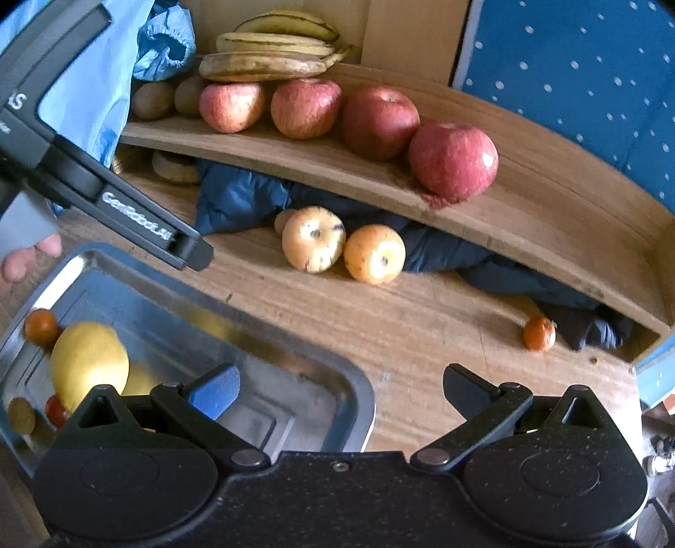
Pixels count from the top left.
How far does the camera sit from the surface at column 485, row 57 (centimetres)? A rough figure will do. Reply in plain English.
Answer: The distance from the camera to the surface at column 485, row 57 is 20 cm.
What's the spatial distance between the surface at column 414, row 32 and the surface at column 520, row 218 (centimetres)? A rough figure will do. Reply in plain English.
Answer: The distance of the surface at column 414, row 32 from the surface at column 520, row 218 is about 19 cm.
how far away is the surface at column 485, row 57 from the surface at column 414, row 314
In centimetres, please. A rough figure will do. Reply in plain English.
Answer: As the crow flies, the surface at column 414, row 314 to the surface at column 485, row 57 is 24 cm.
